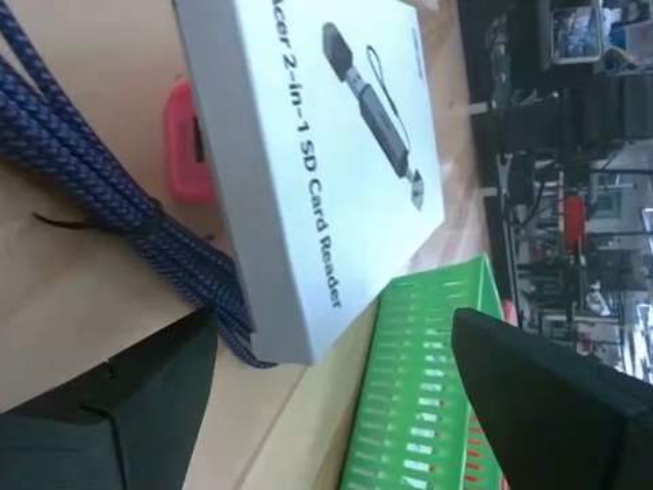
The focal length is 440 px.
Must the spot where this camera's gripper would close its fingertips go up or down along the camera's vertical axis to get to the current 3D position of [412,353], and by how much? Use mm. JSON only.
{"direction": "down", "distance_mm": 35}

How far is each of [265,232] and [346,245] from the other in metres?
0.026

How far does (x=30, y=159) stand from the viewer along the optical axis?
0.078 m

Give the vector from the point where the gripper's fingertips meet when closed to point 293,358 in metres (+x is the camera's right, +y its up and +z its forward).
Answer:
(-0.010, -0.005, -0.016)

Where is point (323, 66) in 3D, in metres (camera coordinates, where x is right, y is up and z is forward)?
(-0.001, 0.040, 0.099)

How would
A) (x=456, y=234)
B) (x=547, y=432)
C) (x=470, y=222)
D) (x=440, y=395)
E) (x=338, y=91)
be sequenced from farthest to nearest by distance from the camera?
(x=470, y=222)
(x=456, y=234)
(x=440, y=395)
(x=338, y=91)
(x=547, y=432)

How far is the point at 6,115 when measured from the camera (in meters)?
0.071

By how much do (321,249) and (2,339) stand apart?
6.8 cm

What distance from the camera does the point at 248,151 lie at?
0.082 m

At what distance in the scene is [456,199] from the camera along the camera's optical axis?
1.457 ft

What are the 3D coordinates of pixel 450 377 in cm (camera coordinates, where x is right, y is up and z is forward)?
(5.7, -6.1, 20.5)

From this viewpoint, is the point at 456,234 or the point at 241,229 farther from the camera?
the point at 456,234

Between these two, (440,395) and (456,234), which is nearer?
(440,395)

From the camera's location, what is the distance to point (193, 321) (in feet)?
0.308

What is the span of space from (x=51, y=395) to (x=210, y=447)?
8.5 cm

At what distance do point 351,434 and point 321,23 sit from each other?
0.191 m

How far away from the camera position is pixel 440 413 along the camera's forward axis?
19.9 centimetres

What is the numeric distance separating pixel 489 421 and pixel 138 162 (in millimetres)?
104

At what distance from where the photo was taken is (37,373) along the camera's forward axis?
8.9 cm

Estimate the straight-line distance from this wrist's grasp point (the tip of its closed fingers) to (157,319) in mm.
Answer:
50

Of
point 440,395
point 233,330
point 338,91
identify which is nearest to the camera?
point 338,91

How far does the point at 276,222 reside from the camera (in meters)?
0.084

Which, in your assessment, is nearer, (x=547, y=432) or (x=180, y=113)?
(x=547, y=432)

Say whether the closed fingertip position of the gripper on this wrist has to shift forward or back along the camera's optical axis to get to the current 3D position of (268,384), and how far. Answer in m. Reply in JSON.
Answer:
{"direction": "forward", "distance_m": 0.053}

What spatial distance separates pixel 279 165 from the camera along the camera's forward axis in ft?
0.274

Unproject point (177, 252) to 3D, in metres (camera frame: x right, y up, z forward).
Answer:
(-0.036, -0.002, 0.104)

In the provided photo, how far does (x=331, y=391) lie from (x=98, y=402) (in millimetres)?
157
